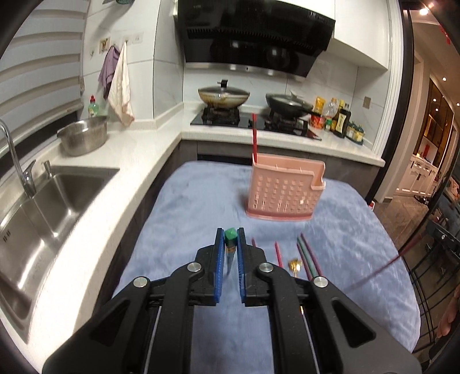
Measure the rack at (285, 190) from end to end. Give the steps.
Actual size ≈ 15.9 cm
Edge pixels: (283, 220), (290, 157)
Apparent size = √((290 − 283)² + (220 − 157)²) = 63 px
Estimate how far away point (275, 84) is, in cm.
115.6
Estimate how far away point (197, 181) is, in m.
0.552
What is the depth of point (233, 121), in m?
0.968
